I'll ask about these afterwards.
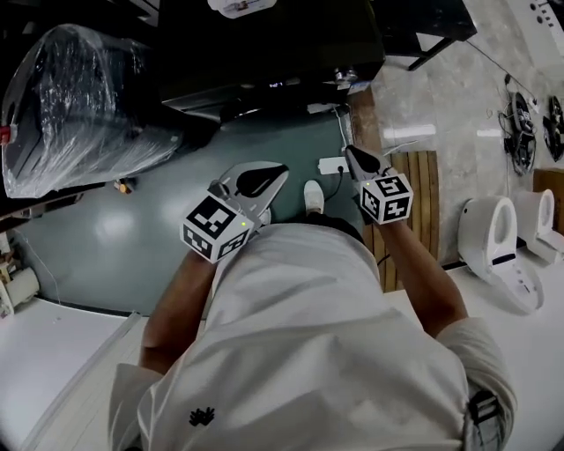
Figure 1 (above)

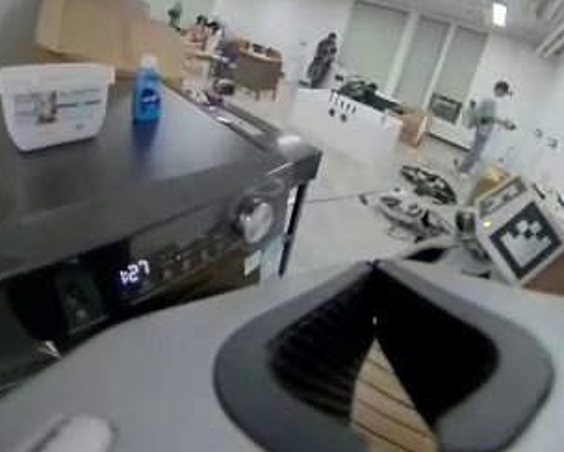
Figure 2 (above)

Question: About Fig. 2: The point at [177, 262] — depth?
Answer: 0.356 m.

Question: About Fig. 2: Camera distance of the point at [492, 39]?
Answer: 2.966 m.

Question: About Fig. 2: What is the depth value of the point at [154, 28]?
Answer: 0.885 m.

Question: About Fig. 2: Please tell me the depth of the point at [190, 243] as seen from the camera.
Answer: 0.357 m.

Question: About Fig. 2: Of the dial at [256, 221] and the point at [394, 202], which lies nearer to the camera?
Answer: The dial at [256, 221].

